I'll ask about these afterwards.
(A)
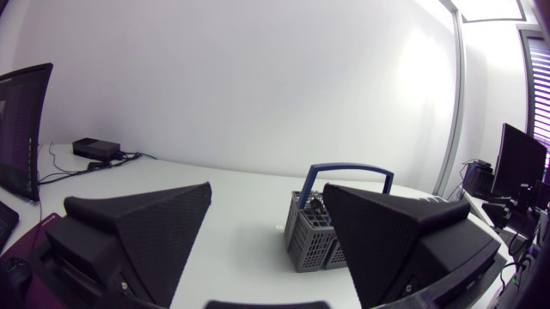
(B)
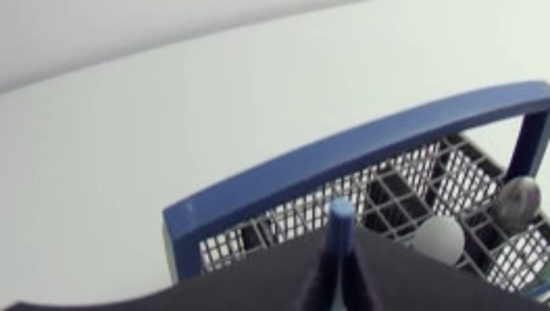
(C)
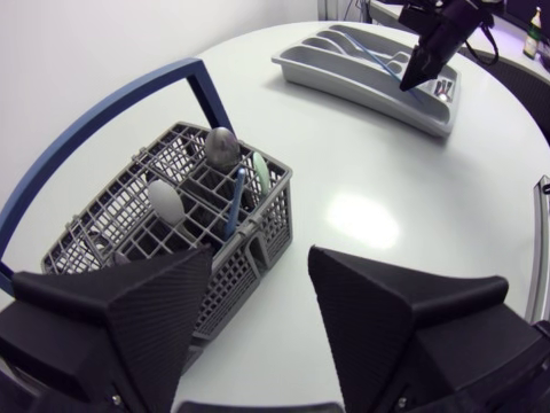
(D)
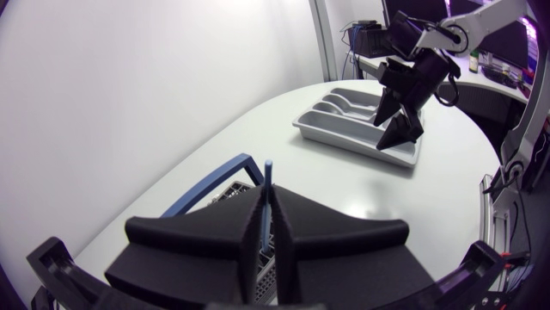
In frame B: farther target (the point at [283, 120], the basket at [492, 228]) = point at [283, 120]
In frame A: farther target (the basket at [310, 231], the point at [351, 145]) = point at [351, 145]
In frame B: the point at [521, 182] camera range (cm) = 25.3
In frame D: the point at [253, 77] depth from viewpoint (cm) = 84.9
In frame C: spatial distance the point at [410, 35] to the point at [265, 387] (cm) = 96.0
